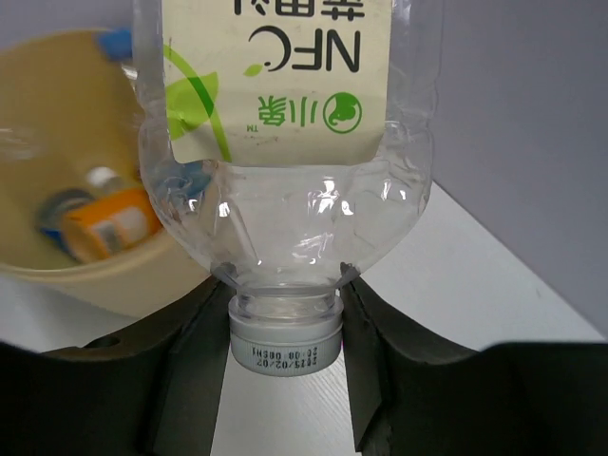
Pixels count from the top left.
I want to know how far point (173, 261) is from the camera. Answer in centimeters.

It's 27.9 centimeters away.

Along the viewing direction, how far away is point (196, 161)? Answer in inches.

Looks like 4.1 inches.

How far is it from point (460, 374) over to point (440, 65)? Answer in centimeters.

Approximately 49.9 centimeters.

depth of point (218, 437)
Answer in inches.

I'd estimate 17.0 inches.

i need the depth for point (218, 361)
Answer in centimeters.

Looks like 11.7 centimeters.

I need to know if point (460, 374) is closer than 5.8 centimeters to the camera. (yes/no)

yes

